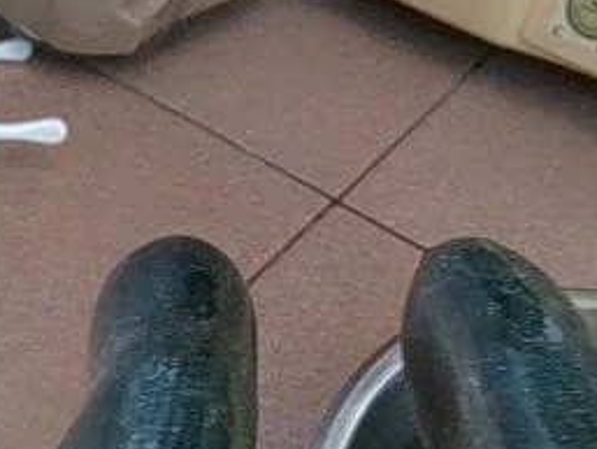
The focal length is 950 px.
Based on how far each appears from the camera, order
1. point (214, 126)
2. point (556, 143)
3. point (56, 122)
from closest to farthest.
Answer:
point (56, 122), point (214, 126), point (556, 143)

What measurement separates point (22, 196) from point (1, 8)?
67 mm

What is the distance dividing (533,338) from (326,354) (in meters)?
0.148

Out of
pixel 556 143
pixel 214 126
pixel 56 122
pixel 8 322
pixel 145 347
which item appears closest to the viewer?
pixel 145 347

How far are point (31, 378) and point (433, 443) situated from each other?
0.134 m

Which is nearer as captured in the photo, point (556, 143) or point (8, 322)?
point (8, 322)

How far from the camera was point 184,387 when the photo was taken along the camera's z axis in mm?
71

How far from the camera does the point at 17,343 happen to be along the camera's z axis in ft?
0.673

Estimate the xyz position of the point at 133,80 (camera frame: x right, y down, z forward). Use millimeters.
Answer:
(-52, -45, 291)

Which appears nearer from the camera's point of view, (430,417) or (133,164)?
(430,417)

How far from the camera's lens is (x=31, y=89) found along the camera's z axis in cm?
27.4

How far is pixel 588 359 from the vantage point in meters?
0.076

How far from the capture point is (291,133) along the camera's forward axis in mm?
292

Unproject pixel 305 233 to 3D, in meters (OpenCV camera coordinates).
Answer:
(0.002, 0.003, 0.258)

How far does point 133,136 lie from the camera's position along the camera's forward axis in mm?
272

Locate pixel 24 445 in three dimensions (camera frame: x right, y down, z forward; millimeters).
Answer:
(-56, 45, 186)

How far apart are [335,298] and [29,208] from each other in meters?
0.083

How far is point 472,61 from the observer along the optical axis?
35.1 cm

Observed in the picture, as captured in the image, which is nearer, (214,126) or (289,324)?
(289,324)

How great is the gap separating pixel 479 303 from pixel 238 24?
25.9 centimetres

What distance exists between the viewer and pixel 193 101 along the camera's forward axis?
11.46 inches

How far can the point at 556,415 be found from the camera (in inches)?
2.72

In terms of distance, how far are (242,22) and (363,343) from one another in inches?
5.84
